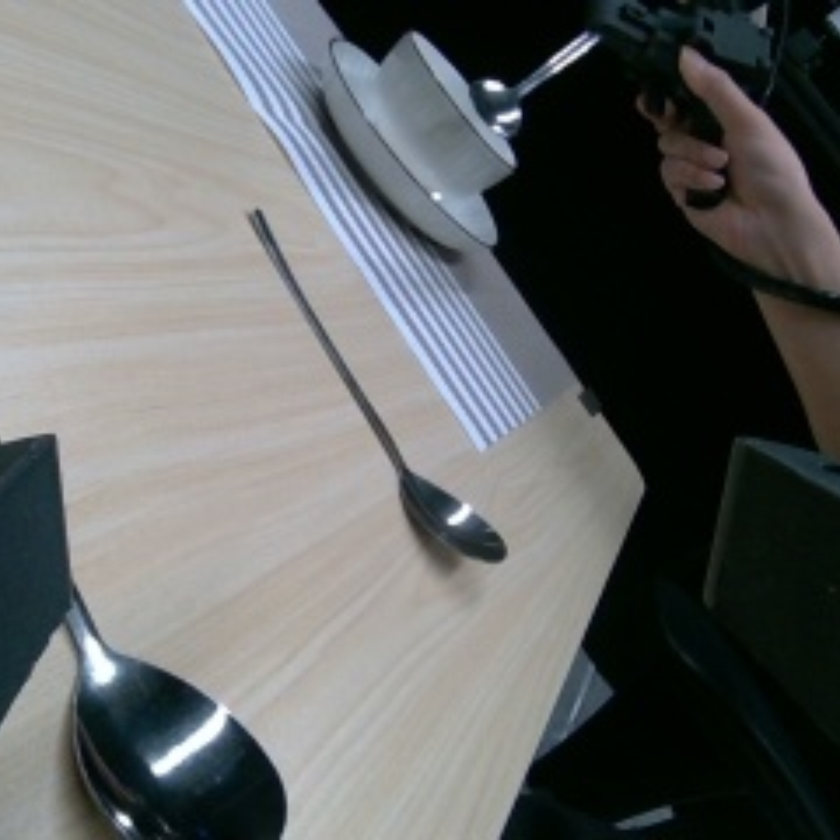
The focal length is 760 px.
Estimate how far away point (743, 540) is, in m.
0.082
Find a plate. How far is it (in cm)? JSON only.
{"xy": [449, 218], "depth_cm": 48.2}
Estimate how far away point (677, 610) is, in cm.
51.3
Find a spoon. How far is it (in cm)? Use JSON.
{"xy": [180, 775], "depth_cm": 14.7}
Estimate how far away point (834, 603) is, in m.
0.070
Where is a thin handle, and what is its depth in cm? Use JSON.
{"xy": [257, 218], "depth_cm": 34.1}
